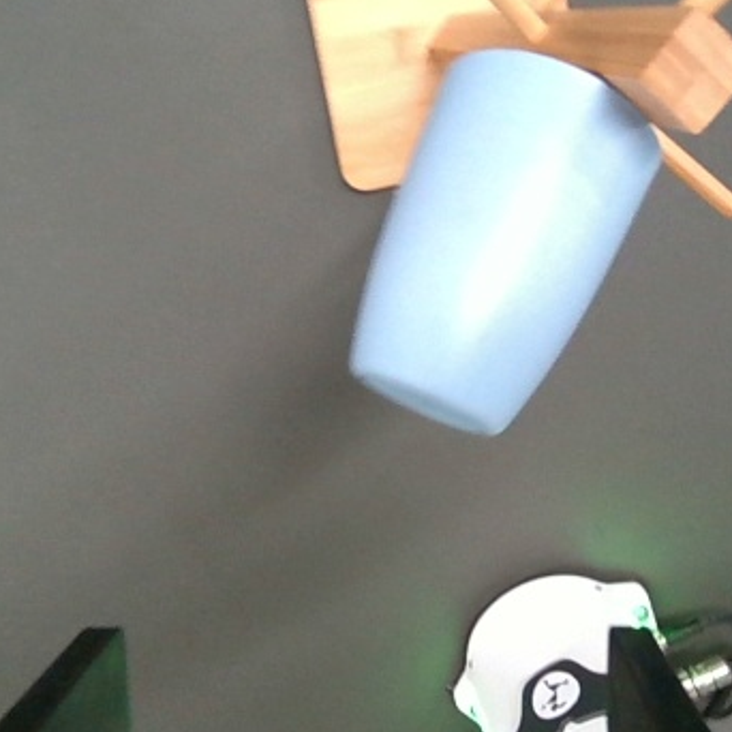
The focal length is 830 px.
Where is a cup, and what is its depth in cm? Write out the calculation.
Position in the image: (536, 159)
Edges: (426, 414), (575, 68)
Span in pixels = √((575 - 426)² + (414 - 68)²) = 377 px
Physical span ≈ 11.1 cm
Distance from the camera = focal length · physical span / span in pixels = 830 · 11.1 / 377 = 24.4 cm
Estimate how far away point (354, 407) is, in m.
0.616
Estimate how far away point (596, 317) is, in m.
0.619
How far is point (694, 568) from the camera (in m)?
0.718
